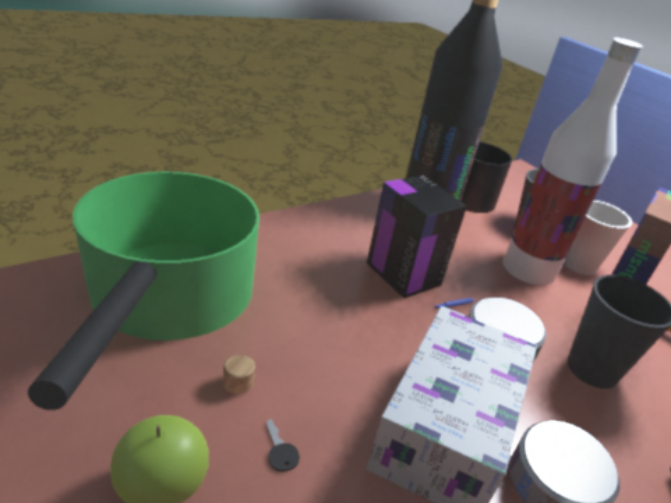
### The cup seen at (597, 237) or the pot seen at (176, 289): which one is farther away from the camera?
the cup

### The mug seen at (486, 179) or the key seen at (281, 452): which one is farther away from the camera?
the mug

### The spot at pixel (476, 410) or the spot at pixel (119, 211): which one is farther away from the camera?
the spot at pixel (119, 211)

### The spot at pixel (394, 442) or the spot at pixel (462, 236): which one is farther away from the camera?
the spot at pixel (462, 236)

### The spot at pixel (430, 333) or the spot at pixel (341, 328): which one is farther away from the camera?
the spot at pixel (341, 328)

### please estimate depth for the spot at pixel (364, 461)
around 43.9 centimeters

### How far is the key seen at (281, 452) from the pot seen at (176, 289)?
around 17.2 centimeters

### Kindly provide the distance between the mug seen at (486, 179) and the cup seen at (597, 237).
around 18.9 centimeters

